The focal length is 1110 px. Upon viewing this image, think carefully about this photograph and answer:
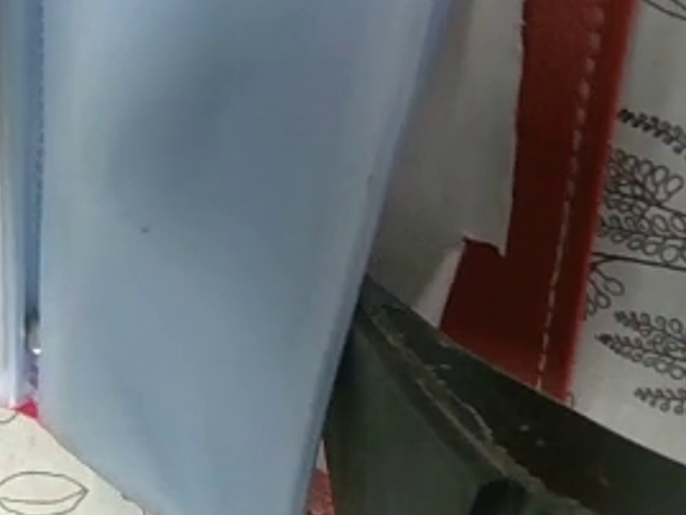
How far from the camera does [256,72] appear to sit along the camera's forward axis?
134mm

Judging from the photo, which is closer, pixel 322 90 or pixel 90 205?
pixel 322 90

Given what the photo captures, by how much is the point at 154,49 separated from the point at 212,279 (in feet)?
0.10

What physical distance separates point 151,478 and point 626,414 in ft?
0.21

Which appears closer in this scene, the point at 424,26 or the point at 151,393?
the point at 424,26

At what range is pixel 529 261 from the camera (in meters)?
0.15

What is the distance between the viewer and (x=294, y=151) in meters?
0.13

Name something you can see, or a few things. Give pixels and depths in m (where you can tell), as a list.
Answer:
- card holder (587, 39): 0.138 m
- clear sleeves (230, 116)

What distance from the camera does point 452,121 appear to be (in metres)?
0.14

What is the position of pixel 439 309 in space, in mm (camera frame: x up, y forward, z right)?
(-7, 153, 12)

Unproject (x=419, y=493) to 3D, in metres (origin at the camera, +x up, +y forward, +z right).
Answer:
(-0.019, 0.095, 0.006)

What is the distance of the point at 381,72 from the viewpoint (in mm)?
125

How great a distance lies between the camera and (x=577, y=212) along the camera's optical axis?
5.68 inches

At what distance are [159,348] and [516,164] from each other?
0.05m

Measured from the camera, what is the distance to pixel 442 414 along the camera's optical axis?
95mm

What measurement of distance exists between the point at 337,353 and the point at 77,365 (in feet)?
0.17

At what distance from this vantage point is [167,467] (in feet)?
0.52

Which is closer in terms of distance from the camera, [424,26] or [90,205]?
[424,26]
